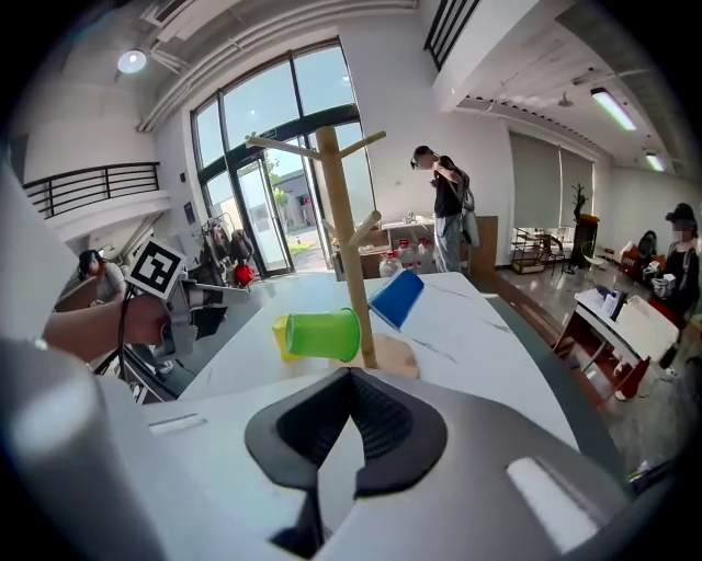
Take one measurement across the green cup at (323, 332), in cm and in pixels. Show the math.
Real size ≈ 5.2 cm
Edge pixels: (323, 312), (323, 357)
Size in pixels = 357 − 312 = 45 px
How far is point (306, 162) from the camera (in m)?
2.344
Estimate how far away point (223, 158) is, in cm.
228.0
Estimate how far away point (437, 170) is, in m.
1.270
